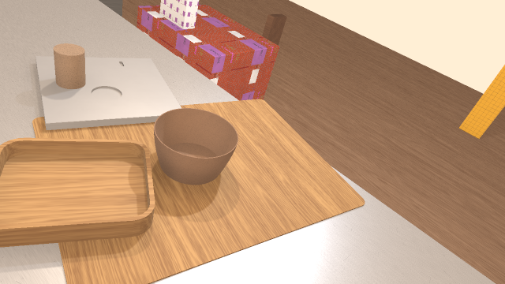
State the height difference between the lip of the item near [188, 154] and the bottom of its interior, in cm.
6 centimeters.
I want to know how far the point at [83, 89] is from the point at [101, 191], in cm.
24 centimeters.
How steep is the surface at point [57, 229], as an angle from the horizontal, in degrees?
88 deg.
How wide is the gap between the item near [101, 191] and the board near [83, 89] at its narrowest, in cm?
6 centimeters.
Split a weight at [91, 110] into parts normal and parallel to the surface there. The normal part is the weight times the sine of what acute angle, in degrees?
90 deg.
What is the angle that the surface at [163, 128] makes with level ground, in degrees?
79 deg.
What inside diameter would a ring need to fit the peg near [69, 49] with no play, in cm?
5 centimeters.
